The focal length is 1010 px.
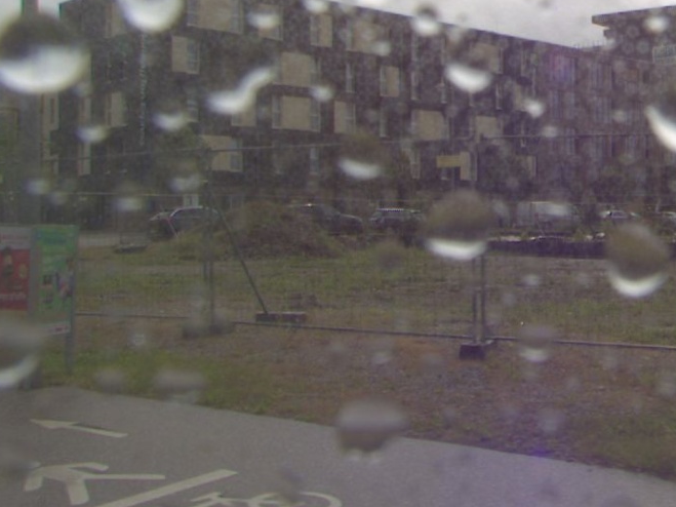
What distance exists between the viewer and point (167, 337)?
11.5 metres

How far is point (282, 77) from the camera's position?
72.6 meters

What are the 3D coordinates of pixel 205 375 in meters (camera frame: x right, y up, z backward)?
(-1.00, -0.91, -8.38)

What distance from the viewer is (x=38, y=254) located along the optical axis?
334 inches

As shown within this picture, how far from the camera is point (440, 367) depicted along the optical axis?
873 cm

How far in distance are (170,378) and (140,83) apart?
63.8 m

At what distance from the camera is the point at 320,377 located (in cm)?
842

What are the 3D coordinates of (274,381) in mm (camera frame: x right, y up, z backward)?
(-466, -958, -8220)

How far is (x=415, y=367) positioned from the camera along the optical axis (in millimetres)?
8658

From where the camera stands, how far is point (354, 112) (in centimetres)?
7650

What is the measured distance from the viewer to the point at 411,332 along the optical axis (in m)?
11.3

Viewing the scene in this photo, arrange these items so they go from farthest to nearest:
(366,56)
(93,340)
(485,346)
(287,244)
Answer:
(366,56)
(287,244)
(93,340)
(485,346)

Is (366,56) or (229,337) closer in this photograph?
(229,337)

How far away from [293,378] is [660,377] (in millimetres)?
2997

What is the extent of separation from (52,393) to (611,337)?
18.8 feet

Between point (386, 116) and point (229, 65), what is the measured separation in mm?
14015

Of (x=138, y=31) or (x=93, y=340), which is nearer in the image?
(x=93, y=340)

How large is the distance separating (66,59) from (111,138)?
8.94 meters

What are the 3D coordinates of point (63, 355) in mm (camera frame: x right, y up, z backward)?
(-2506, -901, -10255)

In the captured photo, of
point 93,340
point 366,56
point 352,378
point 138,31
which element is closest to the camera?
point 352,378

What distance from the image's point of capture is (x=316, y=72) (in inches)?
2923

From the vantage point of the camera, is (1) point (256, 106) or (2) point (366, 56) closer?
(1) point (256, 106)

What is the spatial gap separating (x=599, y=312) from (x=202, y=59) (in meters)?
57.4
